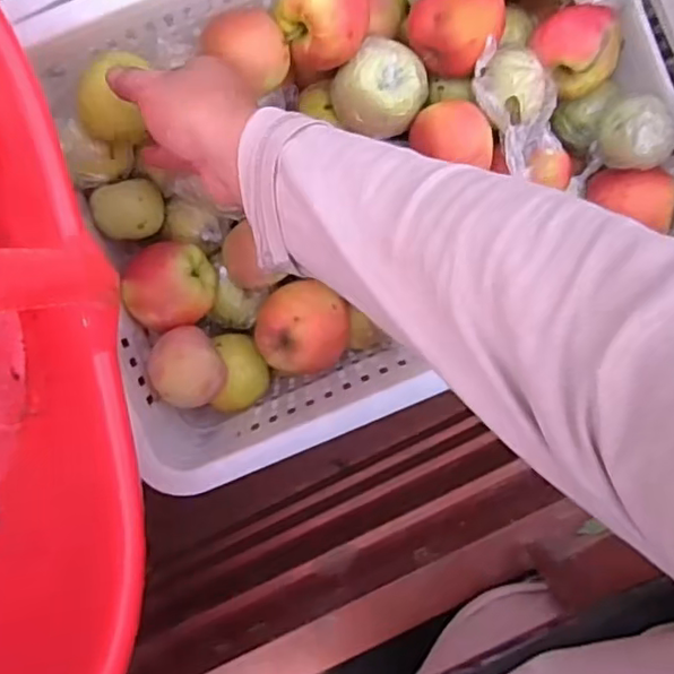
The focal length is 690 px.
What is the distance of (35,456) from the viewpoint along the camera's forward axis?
0.513 meters

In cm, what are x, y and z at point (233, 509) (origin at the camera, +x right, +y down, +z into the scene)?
(-12.4, 20.5, 83.6)

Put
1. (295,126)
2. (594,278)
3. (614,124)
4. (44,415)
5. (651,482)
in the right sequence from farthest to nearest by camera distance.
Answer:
(614,124)
(44,415)
(295,126)
(594,278)
(651,482)

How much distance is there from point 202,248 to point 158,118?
19.7 centimetres

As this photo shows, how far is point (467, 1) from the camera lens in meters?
0.530

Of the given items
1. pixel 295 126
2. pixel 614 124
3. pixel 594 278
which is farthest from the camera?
pixel 614 124

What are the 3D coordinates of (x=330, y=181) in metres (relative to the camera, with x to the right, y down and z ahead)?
(-0.003, -0.080, 0.346)

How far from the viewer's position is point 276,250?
0.402 m

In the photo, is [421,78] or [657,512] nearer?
[657,512]

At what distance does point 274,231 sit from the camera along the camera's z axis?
1.290ft

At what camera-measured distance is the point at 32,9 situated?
0.453 m

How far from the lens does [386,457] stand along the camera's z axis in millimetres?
799

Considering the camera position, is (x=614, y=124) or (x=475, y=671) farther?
(x=614, y=124)

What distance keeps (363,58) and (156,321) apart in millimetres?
278

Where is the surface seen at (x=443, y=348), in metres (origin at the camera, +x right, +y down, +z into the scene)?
(0.047, 0.005, 0.304)

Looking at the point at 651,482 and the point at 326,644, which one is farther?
the point at 326,644

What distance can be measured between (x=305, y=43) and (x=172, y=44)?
0.355 feet

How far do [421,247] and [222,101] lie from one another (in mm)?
180

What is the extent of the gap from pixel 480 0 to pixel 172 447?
1.439 feet

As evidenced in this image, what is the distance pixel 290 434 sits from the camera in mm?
520

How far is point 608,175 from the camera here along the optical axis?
0.603 metres

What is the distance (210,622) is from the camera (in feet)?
2.077

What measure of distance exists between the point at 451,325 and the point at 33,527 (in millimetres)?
361
